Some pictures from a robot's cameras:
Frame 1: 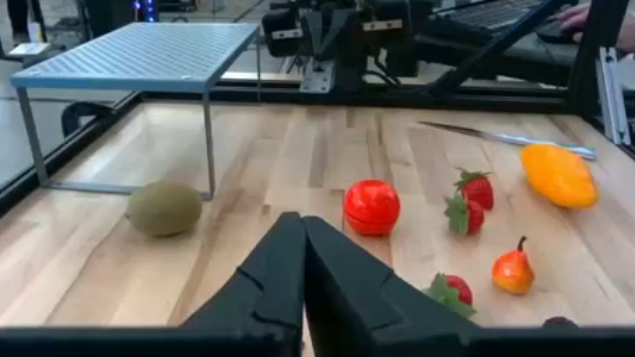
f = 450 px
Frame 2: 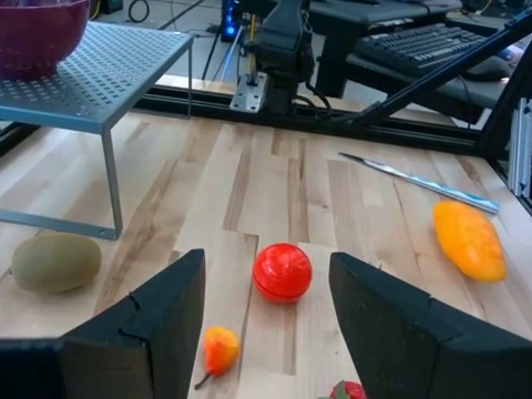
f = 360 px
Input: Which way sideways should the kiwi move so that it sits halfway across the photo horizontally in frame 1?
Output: Right
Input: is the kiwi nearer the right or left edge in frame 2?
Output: Left
